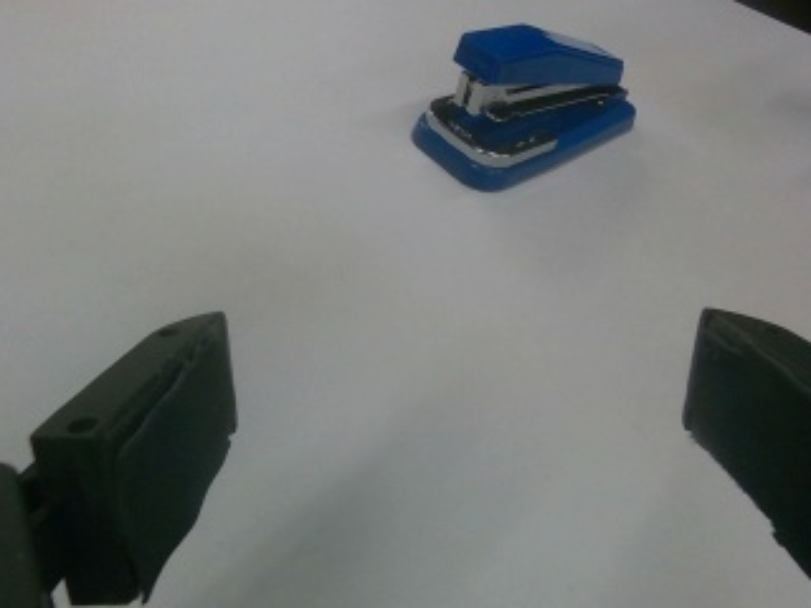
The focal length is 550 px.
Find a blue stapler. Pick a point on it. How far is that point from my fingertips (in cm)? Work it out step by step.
Where the fingertips would meet: at (455, 335), depth ≈ 11.2 cm
Blue stapler: at (538, 107), depth ≈ 26.1 cm
Forward = object depth - fingertip depth = 26.1 - 11.2 = 14.9 cm
Right of the fingertips ≈ 5.4 cm
Down from the fingertips ≈ -10.0 cm
Straight-line distance = √(forward² + right² + down²) = √(14.9² + 5.4² + (-10.0)²) = 18.7 cm
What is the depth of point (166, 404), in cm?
7.3
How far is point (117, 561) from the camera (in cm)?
6.5
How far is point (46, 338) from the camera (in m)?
0.164
